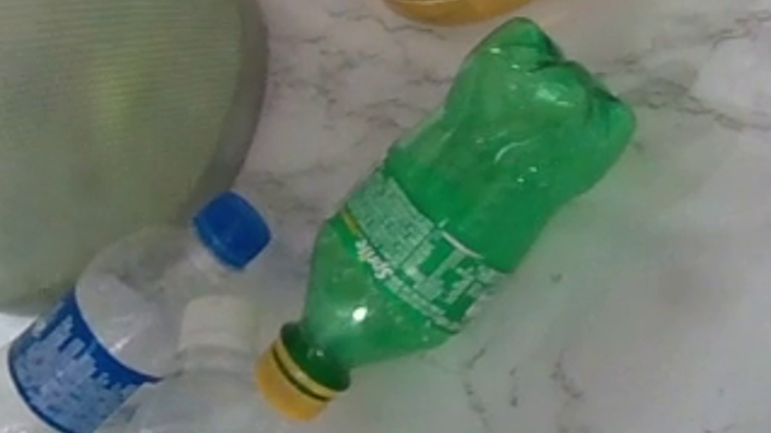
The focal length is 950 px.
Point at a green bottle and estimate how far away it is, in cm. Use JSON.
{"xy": [460, 209], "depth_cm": 30.8}
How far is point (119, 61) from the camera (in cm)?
39.6
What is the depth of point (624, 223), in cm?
33.0
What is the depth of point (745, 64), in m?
0.331
